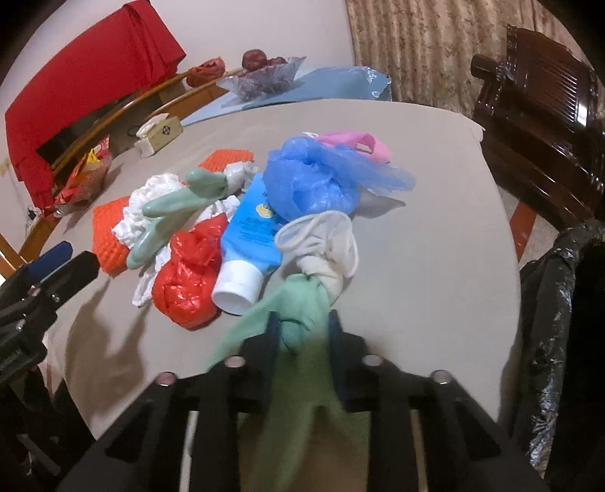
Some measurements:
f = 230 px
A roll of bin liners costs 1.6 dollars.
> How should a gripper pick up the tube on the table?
Grip it gently around the body so that it doesn't get squeezed hard enough to force out any contents.
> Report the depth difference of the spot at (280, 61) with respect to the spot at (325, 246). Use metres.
About 0.362 m further away.
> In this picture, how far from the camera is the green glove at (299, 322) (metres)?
Somewhere near 0.108 m.
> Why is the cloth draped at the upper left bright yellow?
It's red, not yellow.
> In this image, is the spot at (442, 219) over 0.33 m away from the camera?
Nope
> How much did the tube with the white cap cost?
I can't tell its price from the photo.
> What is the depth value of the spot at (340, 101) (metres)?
The camera is 0.362 m from the spot at (340, 101).
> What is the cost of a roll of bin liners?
1.6 dollars
